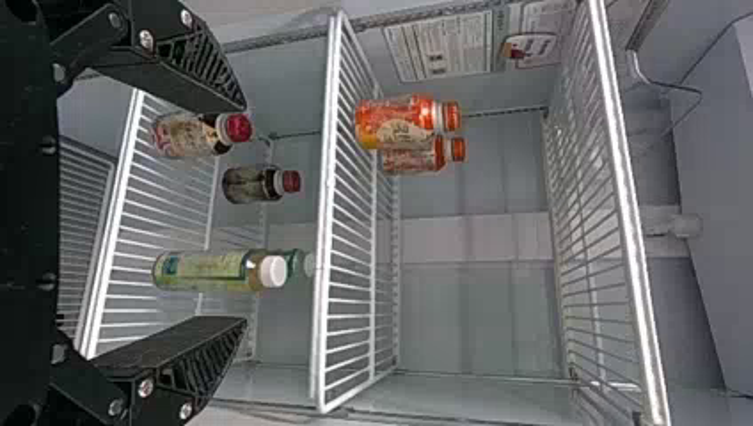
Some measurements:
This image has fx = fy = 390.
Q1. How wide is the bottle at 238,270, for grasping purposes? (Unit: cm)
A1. Around 4.8 cm, I'd say.

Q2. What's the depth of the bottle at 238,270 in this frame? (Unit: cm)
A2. Roughly 48.6 cm.

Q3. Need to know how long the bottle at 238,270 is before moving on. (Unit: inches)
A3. 7.1 in, roughly.

